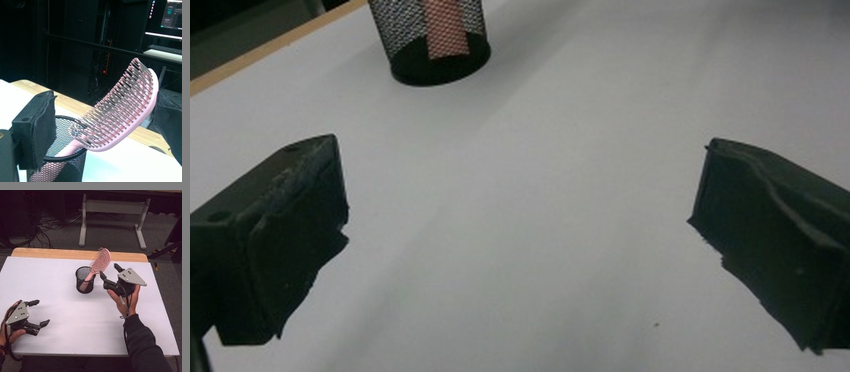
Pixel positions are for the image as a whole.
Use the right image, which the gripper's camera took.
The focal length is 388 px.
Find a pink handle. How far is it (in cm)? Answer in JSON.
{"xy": [447, 9], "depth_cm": 26.5}
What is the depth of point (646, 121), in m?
0.225
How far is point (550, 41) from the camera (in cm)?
31.8
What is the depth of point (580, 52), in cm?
29.7
